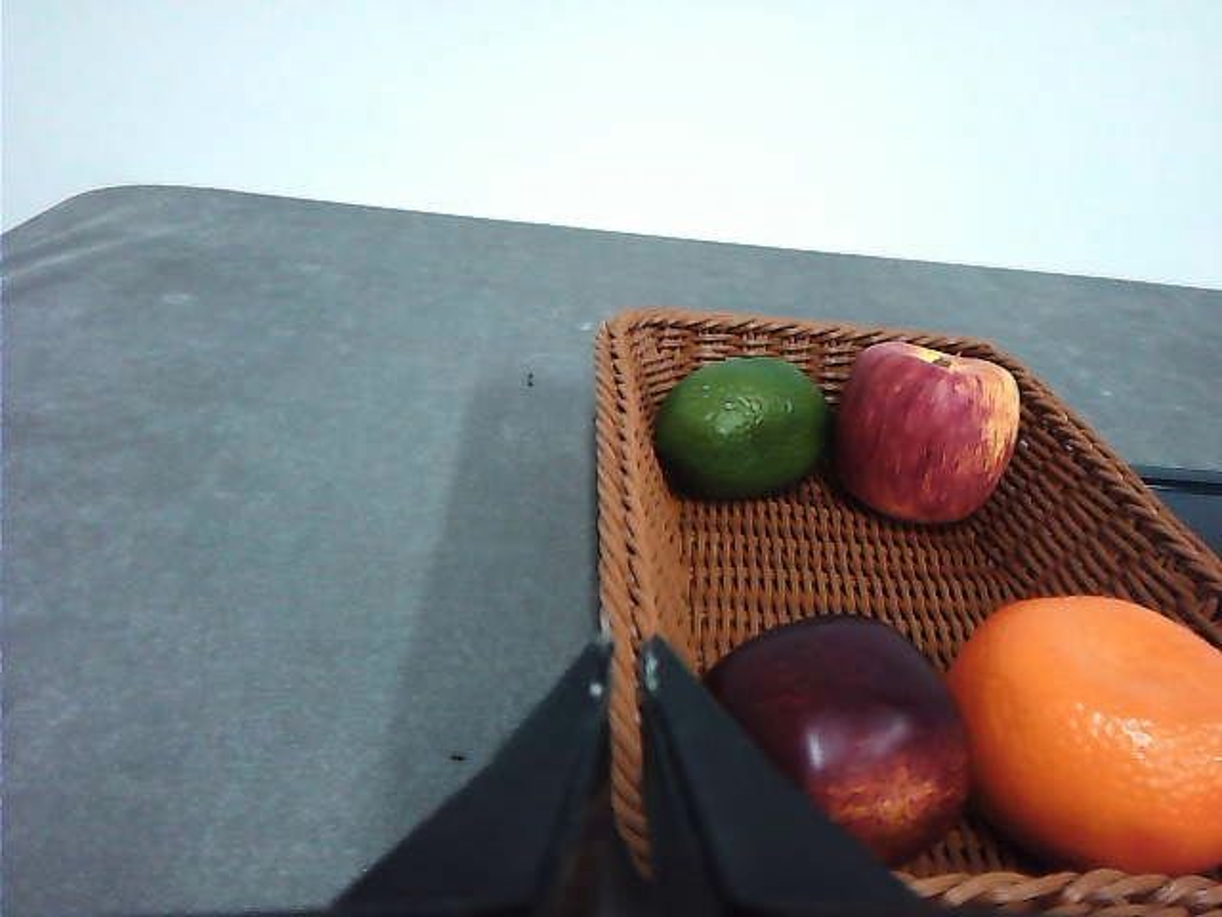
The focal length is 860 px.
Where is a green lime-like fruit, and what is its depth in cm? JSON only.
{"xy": [743, 426], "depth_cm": 33.6}
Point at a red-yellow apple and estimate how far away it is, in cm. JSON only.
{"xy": [927, 430], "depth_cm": 33.0}
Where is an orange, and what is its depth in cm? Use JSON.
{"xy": [1098, 726], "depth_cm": 20.3}
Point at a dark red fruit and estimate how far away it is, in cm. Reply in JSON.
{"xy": [850, 726], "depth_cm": 19.4}
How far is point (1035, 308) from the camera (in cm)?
66.8
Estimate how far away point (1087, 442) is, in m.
0.336
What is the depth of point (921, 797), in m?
0.192
